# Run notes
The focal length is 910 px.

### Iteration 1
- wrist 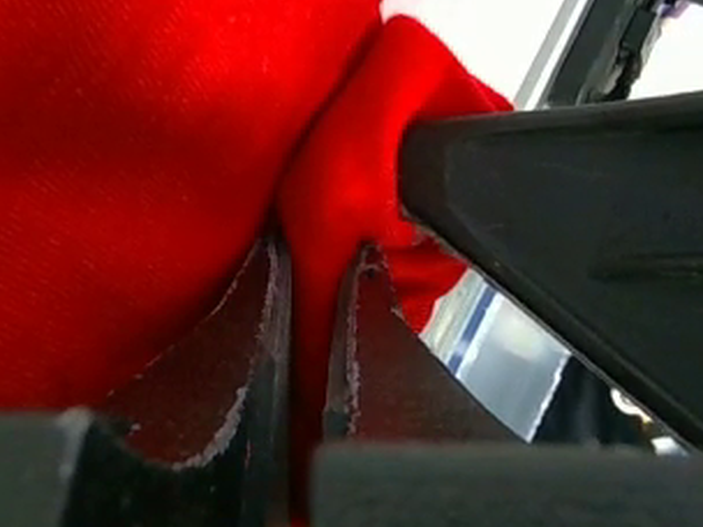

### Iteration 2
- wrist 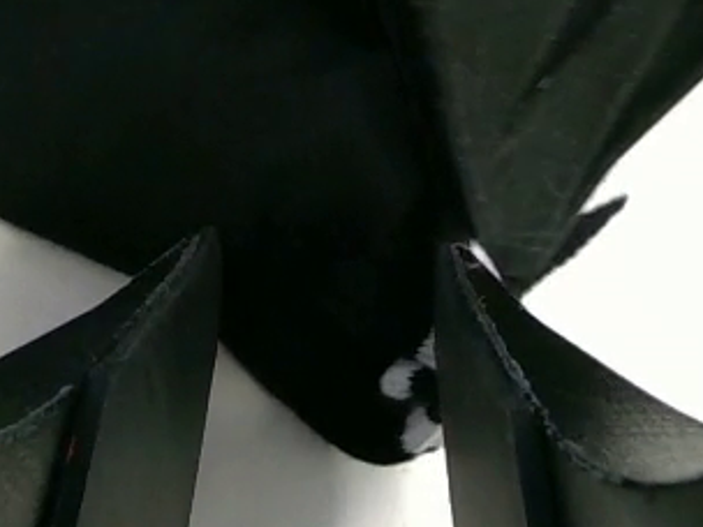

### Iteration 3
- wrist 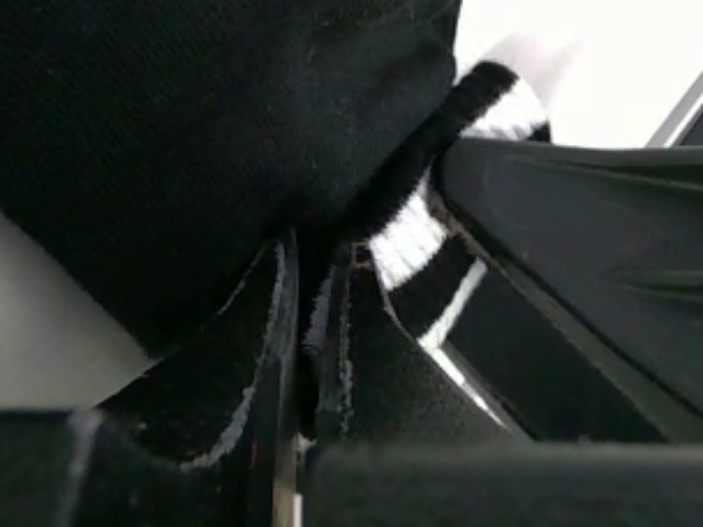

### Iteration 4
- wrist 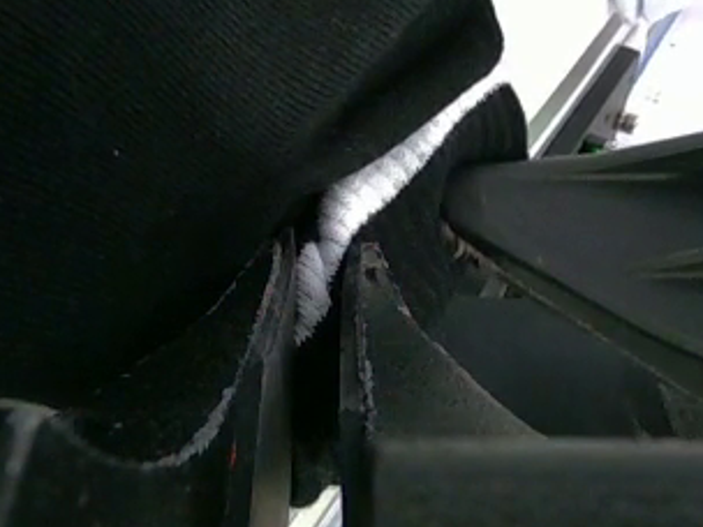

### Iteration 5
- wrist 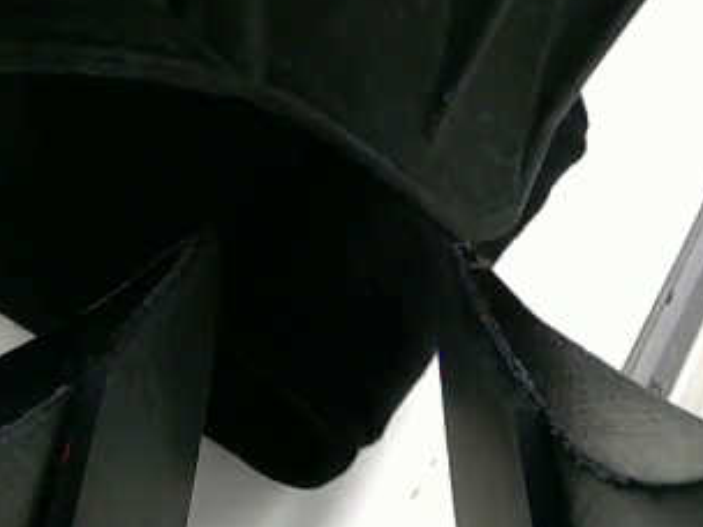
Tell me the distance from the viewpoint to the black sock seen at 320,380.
171 mm
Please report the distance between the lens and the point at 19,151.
154 mm
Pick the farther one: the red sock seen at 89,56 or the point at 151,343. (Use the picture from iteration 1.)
the point at 151,343
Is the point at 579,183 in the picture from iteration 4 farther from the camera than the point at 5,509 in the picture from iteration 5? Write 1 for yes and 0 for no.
1
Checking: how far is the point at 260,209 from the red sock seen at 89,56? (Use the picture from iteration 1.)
47 mm
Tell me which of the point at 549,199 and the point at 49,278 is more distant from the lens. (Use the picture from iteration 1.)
the point at 549,199
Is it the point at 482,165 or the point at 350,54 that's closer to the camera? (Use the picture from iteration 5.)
the point at 350,54
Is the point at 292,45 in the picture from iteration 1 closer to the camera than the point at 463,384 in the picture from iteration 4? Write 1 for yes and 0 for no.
0
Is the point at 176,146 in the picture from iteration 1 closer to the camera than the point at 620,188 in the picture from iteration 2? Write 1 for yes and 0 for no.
1
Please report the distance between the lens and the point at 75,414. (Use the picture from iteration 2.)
82 mm
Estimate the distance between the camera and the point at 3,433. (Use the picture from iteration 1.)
35 mm
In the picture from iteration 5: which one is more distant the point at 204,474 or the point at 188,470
the point at 204,474
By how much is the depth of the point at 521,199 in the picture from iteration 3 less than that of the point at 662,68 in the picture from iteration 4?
466 mm
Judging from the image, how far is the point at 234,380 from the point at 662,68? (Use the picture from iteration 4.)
598 mm
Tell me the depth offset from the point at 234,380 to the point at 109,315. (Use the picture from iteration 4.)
29 mm
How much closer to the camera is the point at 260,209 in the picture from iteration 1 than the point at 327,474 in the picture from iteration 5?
41 mm
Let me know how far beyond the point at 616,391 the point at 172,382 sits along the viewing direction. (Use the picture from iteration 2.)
27 mm
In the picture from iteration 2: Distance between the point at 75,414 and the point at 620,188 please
179 mm
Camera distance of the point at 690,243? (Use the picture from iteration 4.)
160 mm
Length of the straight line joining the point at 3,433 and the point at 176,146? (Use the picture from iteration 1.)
79 mm
